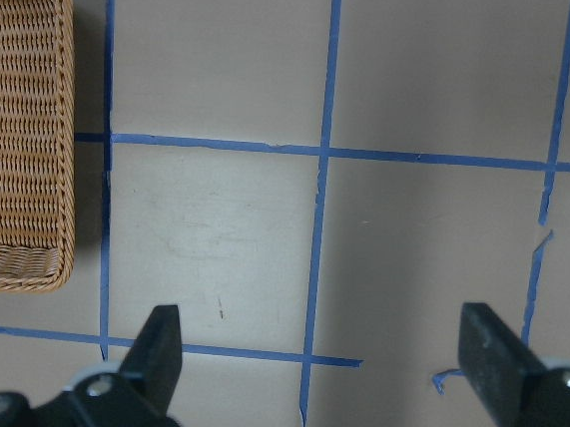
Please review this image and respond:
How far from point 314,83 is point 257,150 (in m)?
0.093

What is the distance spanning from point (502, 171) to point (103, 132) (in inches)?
16.94

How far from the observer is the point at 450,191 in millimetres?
497

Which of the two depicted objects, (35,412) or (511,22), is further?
(511,22)

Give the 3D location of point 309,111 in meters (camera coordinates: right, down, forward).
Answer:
(0.026, -0.108, 0.491)

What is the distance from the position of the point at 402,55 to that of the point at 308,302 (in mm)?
284

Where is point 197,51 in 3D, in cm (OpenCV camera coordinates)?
(-9.2, -17.1, 48.8)

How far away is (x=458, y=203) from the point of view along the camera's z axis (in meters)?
0.499

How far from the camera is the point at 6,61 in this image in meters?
0.491

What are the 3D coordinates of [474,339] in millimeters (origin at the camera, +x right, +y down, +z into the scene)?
(54, 36, 133)

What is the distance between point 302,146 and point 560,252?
0.300 metres

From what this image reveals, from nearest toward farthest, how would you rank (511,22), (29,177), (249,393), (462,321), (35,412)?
1. (35,412)
2. (462,321)
3. (511,22)
4. (29,177)
5. (249,393)

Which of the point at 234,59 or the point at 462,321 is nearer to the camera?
the point at 462,321

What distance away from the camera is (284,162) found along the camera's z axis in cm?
50.1

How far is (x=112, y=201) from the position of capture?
1.703 feet

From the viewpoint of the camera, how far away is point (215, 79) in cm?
49.1

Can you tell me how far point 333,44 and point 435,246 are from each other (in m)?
0.242

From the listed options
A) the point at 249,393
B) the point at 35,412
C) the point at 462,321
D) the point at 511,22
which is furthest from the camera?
the point at 249,393

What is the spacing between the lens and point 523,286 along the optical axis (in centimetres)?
51.1

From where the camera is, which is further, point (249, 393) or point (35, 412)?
point (249, 393)

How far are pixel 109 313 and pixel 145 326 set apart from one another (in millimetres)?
452

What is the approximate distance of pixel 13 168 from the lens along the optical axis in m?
0.508

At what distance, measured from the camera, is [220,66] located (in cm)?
48.9
